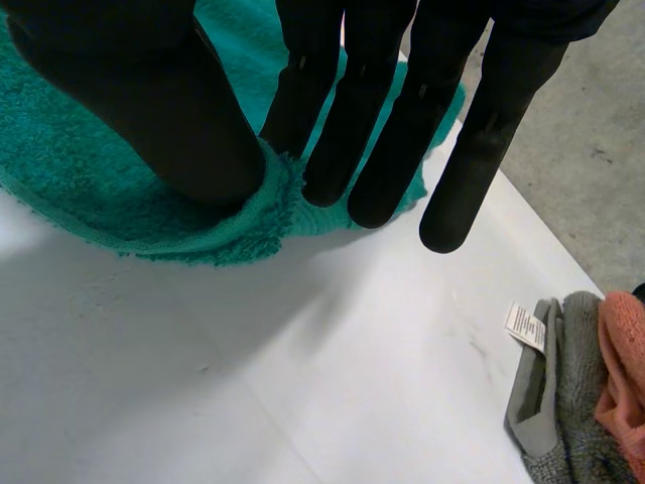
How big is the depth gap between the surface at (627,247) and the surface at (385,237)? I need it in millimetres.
In this image, the surface at (627,247) is behind the surface at (385,237) by roughly 261 mm.
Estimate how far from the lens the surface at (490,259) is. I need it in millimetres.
Judging by eye, the surface at (490,259) is 367 mm from the camera.
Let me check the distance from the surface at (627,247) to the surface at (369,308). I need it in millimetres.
Straight-line distance, the surface at (627,247) to the surface at (369,308): 502 mm.
